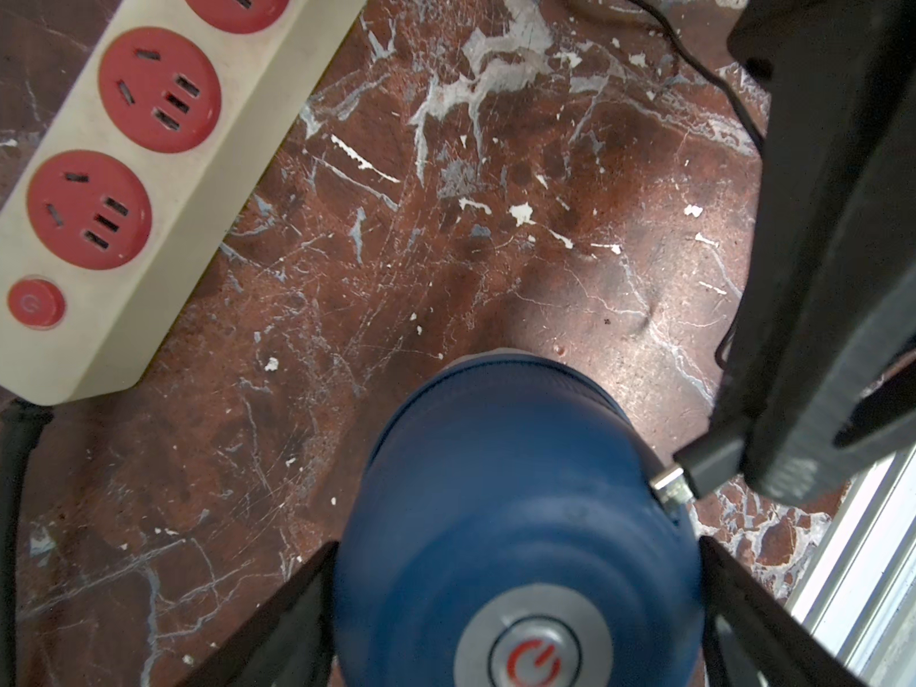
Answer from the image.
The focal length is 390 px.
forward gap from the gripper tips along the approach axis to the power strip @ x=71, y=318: 2.4 inches.
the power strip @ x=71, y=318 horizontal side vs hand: Left.
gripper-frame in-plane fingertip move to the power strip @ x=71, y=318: 6.0 inches left / 1.4 inches up.
